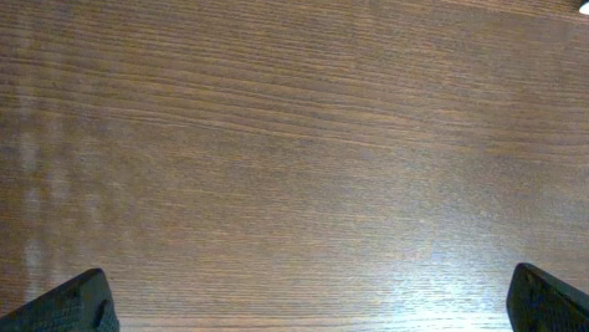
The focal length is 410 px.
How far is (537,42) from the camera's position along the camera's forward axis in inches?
11.16

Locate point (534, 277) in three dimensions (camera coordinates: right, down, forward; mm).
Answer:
(52, 24, 85)

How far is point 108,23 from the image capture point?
0.866 feet

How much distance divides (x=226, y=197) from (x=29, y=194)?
13.3 cm

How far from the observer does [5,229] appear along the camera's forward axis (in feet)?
0.943

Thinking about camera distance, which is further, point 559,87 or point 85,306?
point 559,87

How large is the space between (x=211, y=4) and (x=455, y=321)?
30.4 centimetres

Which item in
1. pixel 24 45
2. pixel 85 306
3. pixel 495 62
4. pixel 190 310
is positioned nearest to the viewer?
pixel 85 306

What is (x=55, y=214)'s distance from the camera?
0.943 feet

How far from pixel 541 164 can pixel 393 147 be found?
0.395ft

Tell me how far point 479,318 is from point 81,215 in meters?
0.315

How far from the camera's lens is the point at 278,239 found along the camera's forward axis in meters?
0.302

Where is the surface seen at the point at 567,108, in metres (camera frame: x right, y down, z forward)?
(0.209, -0.044, 0.295)

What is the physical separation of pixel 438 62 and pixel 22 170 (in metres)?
0.297

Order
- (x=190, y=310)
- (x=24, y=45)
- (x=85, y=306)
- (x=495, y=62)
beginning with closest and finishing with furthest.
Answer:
(x=85, y=306) → (x=24, y=45) → (x=495, y=62) → (x=190, y=310)

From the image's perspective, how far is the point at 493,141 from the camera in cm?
29.7

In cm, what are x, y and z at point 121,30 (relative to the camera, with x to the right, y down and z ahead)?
(-11.3, -8.9, 26.5)

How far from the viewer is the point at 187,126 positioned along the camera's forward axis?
11.05 inches

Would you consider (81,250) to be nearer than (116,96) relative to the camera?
No

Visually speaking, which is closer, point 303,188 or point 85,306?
point 85,306

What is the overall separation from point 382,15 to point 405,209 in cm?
14.3

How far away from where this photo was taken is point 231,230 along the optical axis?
29.8 centimetres

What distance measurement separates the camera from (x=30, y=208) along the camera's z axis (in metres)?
0.286
